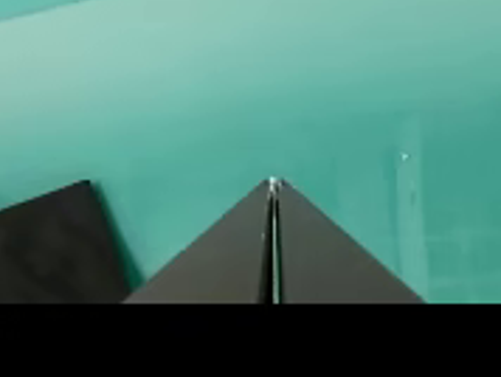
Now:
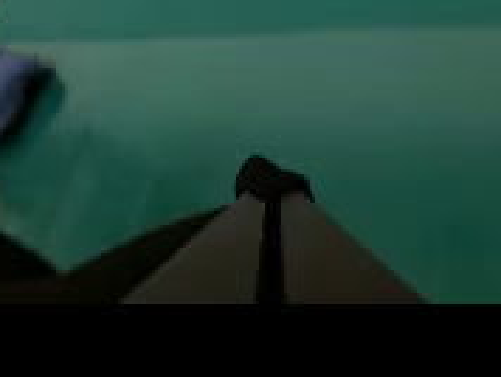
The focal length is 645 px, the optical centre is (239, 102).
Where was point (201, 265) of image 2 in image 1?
on the gripper
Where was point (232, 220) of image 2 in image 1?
on the gripper
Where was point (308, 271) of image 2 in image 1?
on the gripper
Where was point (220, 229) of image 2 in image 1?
on the gripper
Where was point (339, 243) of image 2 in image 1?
on the gripper
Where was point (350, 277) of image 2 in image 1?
on the gripper
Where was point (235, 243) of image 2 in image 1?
on the gripper
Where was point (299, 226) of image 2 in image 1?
on the gripper
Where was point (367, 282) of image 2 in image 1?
on the gripper
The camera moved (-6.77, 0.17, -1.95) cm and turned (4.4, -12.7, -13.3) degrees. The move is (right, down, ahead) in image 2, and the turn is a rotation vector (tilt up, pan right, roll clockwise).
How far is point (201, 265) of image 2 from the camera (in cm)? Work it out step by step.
In image 1: it moves with the camera, so can't triangulate
Depth by eye ≈ 11.6 cm
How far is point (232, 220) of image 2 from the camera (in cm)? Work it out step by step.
In image 1: it moves with the camera, so can't triangulate
Depth by eye ≈ 13.8 cm
